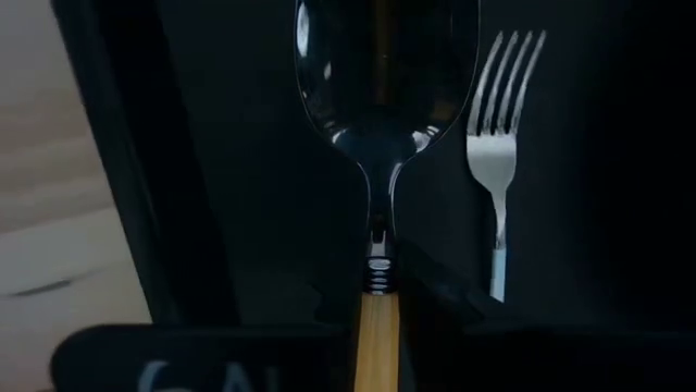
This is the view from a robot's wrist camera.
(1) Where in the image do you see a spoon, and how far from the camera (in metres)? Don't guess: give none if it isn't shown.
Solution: (383, 75), 0.098 m
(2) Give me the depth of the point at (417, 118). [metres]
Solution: 0.101
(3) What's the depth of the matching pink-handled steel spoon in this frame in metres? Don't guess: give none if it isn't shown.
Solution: none
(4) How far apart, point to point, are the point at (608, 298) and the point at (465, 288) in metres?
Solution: 0.120
